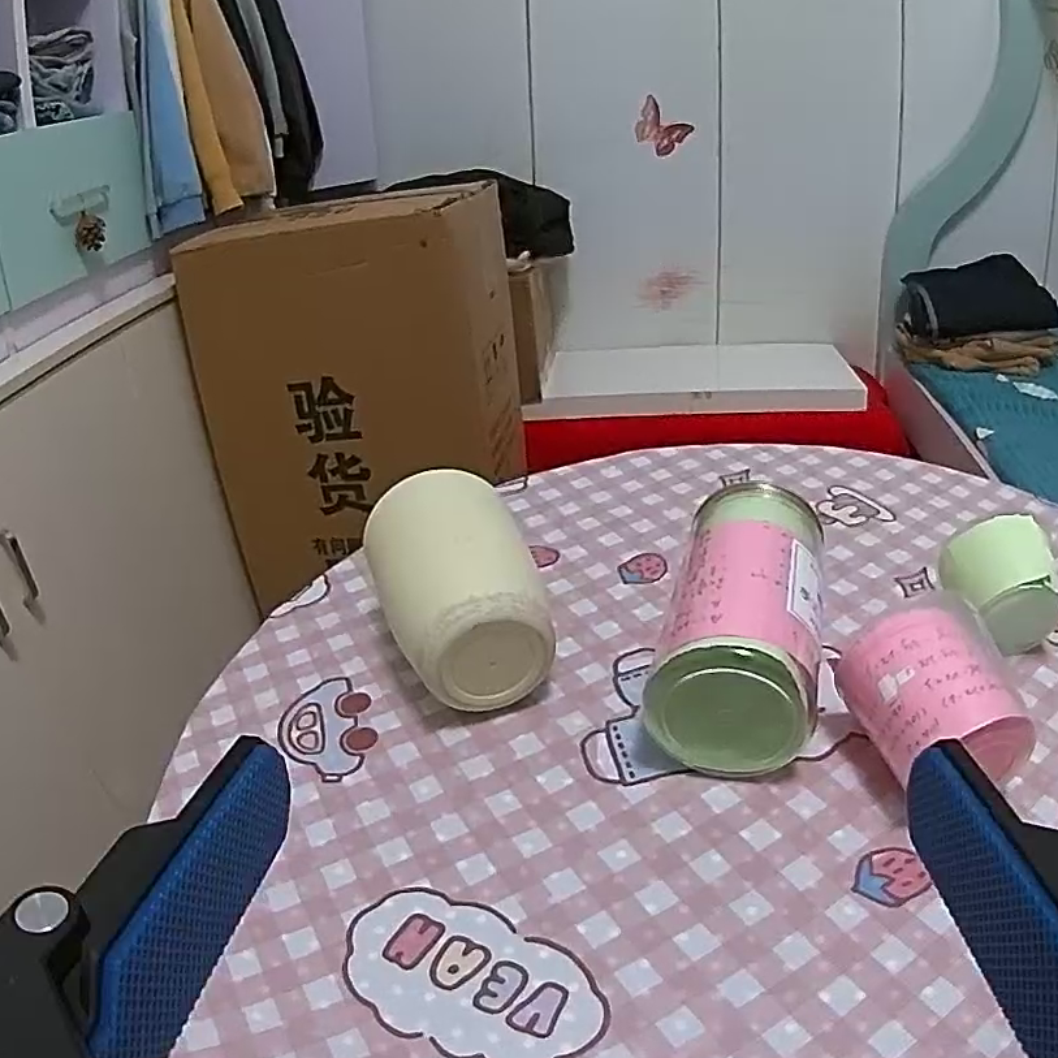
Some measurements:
Which is closer: the cardboard box at pixel (x=529, y=281), the green cup at pixel (x=998, y=562)?

the green cup

What distance is there between the cardboard box at pixel (x=529, y=281) and the pink cup at pixel (x=919, y=674)? Round it.

122 centimetres

open gripper how much for the green lid at pixel (x=724, y=709)? Round it.

6 centimetres

What's the distance from my viewpoint to the green lid at pixel (x=724, y=709)? Round it.

29 centimetres

Report the depth value at the pink cup at pixel (x=919, y=674). Round it.

28 centimetres

